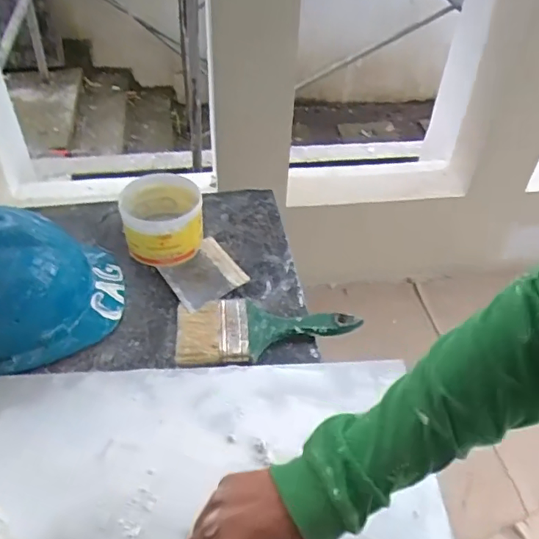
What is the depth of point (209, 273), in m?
0.765
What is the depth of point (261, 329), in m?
0.698
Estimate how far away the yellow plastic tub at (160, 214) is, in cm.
79.2
